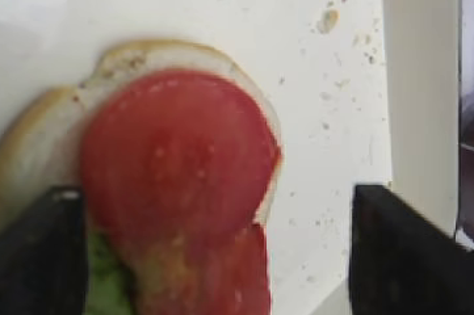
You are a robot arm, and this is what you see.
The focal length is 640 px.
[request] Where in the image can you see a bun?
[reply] [30, 159]
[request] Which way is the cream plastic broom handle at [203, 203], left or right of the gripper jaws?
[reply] The camera can't see the cream plastic broom handle from here.
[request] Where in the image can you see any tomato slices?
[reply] [181, 192]
